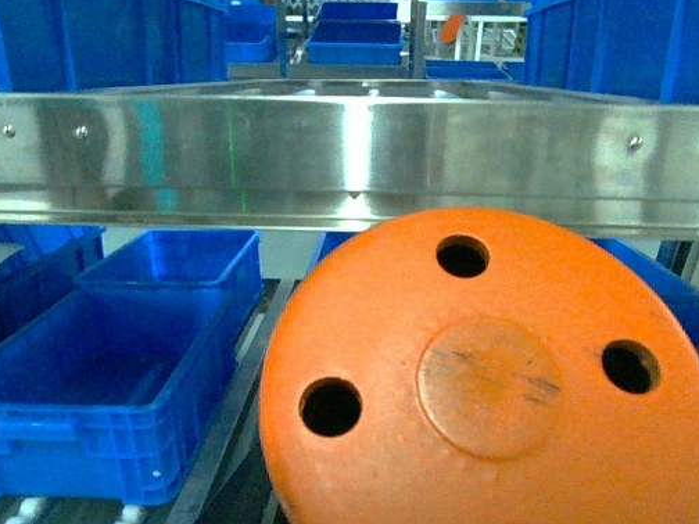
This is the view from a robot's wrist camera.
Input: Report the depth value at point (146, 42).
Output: 76.5 cm
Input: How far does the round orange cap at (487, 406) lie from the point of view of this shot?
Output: 7.2 cm
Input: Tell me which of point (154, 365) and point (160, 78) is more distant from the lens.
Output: point (154, 365)
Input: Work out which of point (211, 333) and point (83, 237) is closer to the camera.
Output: point (211, 333)
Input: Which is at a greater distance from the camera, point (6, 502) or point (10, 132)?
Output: point (6, 502)
